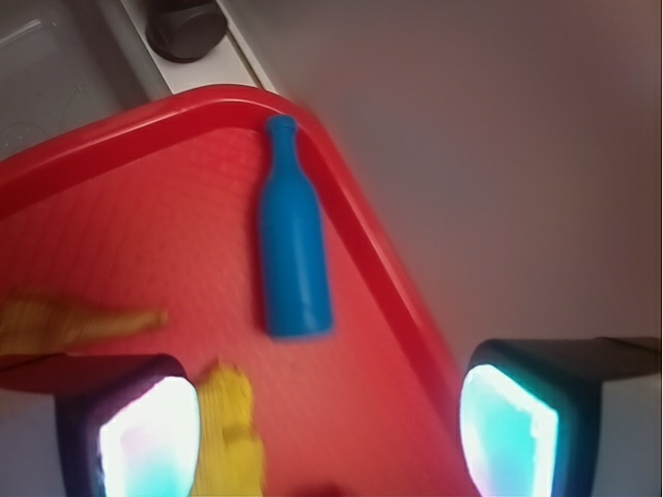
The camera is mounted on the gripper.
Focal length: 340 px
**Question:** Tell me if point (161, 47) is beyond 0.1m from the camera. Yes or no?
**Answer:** Yes

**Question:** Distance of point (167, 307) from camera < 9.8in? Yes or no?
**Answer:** Yes

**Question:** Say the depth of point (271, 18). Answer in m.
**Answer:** Close to 0.184m.

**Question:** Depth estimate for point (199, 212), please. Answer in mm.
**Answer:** About 171mm from the camera.

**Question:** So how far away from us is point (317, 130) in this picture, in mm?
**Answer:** The camera is 189mm from point (317, 130).

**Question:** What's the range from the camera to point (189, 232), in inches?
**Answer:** 6.6in.

